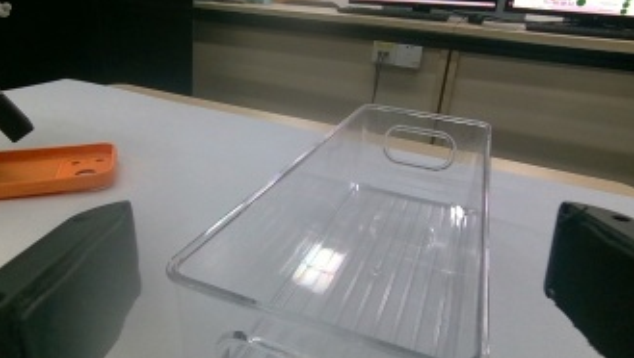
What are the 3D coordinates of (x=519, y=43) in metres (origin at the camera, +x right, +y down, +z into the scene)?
(0.599, -0.403, 1.263)

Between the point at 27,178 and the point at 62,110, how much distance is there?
0.209m

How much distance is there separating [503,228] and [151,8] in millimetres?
1404

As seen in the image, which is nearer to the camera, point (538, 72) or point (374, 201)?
point (374, 201)

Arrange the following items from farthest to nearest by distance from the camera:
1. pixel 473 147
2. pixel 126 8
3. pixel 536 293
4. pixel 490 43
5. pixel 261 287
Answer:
1. pixel 126 8
2. pixel 490 43
3. pixel 473 147
4. pixel 536 293
5. pixel 261 287

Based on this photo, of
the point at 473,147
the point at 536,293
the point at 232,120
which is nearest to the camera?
the point at 536,293

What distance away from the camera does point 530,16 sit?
1.595m

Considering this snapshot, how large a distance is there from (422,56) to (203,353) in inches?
57.58

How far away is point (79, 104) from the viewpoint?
53.7 cm

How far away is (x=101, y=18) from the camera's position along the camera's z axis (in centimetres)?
145.7

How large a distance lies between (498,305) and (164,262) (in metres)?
0.200

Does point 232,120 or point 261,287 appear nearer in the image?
point 261,287

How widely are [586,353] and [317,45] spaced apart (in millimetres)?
1480

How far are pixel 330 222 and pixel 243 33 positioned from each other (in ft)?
4.929

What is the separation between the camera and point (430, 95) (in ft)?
4.939

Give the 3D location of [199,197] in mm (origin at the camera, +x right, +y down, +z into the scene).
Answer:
(-95, 15, 335)

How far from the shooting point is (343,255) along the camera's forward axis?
0.274 meters

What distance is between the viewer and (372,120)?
1.133 ft

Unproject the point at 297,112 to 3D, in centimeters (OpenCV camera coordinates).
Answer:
(-8.0, -26.8, 170.1)

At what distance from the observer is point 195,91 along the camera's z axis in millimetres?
1843

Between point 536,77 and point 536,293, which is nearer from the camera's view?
point 536,293

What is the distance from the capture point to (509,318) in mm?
232

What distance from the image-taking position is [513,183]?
0.402 m
